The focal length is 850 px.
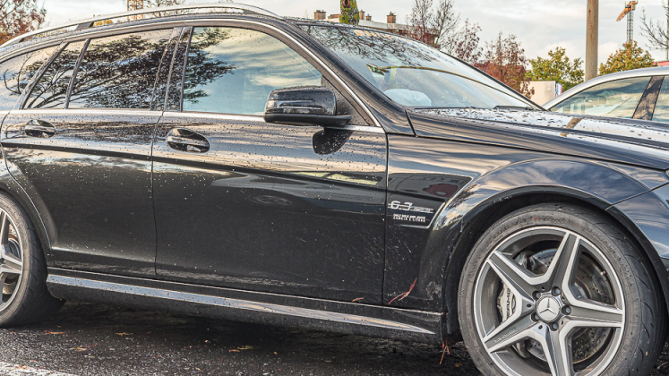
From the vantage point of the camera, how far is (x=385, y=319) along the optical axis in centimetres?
360

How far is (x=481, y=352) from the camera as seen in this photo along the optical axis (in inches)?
134

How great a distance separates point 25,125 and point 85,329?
3.94ft

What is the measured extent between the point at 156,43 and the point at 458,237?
2.10 metres

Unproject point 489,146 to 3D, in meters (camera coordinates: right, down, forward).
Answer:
(0.63, -0.17, 3.43)

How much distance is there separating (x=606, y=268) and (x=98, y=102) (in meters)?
2.86

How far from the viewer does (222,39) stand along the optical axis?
4362 millimetres

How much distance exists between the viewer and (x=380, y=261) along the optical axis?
3.60 meters

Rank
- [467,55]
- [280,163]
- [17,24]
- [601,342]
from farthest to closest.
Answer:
[467,55]
[17,24]
[280,163]
[601,342]

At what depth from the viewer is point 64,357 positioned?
432 cm

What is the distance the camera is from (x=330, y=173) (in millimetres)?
3714

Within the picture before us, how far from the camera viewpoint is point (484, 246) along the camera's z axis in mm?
3368

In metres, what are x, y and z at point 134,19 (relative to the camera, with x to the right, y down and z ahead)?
(-1.12, -0.95, 4.87)

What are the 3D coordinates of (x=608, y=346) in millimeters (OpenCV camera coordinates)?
(1046, 608, 3163)

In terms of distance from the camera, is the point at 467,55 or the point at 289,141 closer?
the point at 289,141

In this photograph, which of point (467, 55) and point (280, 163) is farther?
point (467, 55)

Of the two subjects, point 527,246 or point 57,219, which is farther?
point 57,219

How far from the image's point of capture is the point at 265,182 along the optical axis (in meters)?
3.88

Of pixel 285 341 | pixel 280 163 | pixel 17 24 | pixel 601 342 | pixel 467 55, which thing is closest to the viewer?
pixel 601 342

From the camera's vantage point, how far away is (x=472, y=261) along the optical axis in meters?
3.40

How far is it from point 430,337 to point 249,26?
184 cm

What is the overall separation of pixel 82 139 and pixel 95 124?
0.10m

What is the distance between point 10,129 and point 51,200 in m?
0.58
